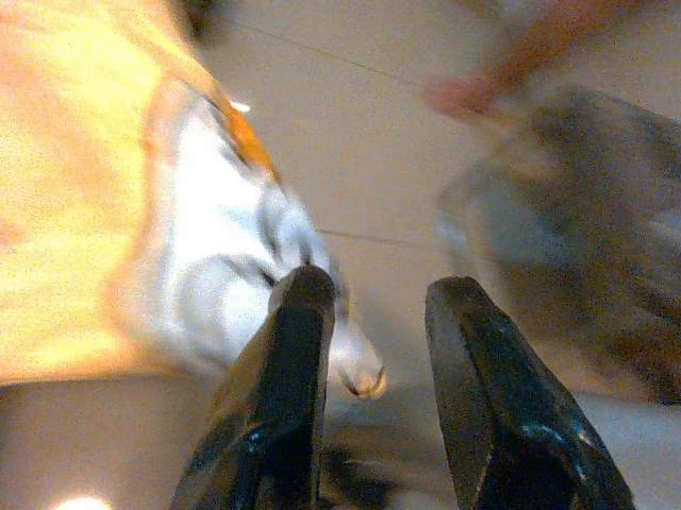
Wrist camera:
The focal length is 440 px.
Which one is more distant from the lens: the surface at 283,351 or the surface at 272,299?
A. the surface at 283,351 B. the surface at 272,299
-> B
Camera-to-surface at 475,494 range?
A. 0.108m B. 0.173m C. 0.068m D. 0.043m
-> C
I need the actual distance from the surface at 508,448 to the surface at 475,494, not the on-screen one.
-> 0.014m.
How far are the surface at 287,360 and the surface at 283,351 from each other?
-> 0.002m.
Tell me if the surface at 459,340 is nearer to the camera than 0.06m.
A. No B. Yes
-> A
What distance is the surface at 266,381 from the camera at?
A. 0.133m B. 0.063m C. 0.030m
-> B
